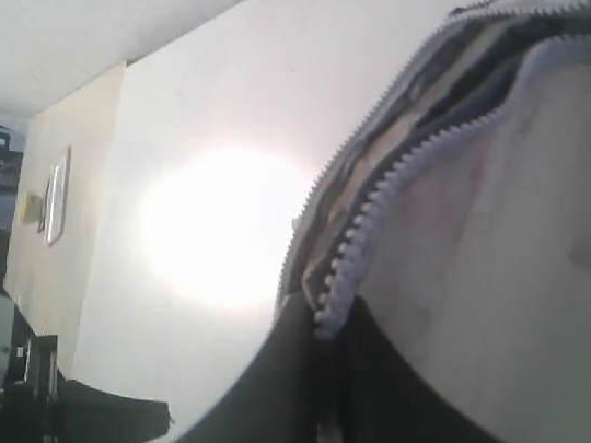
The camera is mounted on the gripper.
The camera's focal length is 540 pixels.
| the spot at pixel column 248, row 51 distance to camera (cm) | 64.0 |
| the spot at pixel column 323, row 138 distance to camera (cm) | 48.4 |
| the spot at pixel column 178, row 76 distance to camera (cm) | 83.1 |
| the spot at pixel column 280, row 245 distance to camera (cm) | 51.6 |
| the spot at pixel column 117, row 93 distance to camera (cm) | 111.7 |
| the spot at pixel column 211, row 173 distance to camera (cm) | 67.3 |
